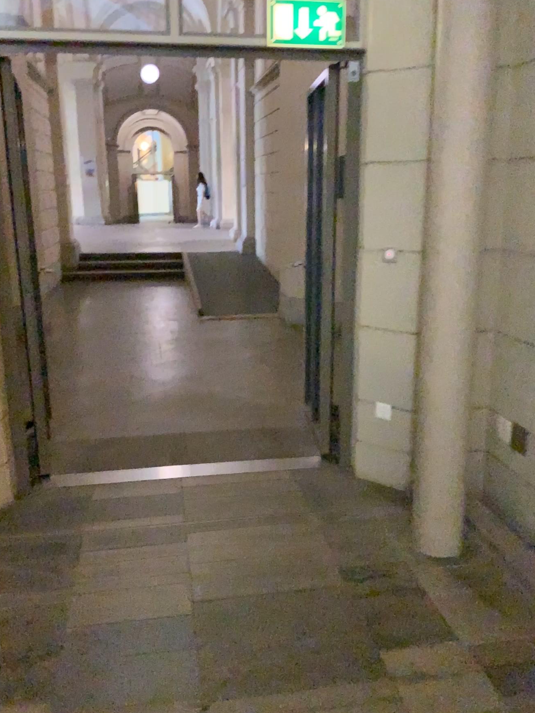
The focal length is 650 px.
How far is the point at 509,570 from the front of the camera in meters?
2.68

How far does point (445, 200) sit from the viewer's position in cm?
243

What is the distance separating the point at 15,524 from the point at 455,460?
199cm

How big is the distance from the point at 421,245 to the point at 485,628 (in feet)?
4.69

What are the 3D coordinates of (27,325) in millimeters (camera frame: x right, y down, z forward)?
(-1180, -153, 3188)

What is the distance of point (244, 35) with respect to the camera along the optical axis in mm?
2992

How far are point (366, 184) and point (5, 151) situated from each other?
1714 mm

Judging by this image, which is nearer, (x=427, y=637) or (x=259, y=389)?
(x=427, y=637)

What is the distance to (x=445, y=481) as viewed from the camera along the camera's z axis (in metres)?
2.67

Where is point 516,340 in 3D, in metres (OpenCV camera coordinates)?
(1.13, -0.07, 2.95)

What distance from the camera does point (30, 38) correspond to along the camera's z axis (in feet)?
9.37

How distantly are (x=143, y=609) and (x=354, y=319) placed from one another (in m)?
1.75

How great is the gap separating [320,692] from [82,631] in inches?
34.1

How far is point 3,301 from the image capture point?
313 centimetres

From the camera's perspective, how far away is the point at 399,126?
299 centimetres

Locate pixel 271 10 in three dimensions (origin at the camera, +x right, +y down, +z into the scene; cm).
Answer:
(2, -162, 299)

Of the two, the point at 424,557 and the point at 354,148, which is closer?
the point at 424,557

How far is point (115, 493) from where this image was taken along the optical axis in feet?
10.9

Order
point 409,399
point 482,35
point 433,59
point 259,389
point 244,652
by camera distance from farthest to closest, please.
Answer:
point 259,389 → point 409,399 → point 482,35 → point 433,59 → point 244,652

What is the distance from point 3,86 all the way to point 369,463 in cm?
257

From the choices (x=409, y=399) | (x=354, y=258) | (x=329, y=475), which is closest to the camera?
(x=409, y=399)

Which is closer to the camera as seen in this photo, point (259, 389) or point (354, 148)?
point (354, 148)

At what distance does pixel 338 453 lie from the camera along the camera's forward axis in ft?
12.4
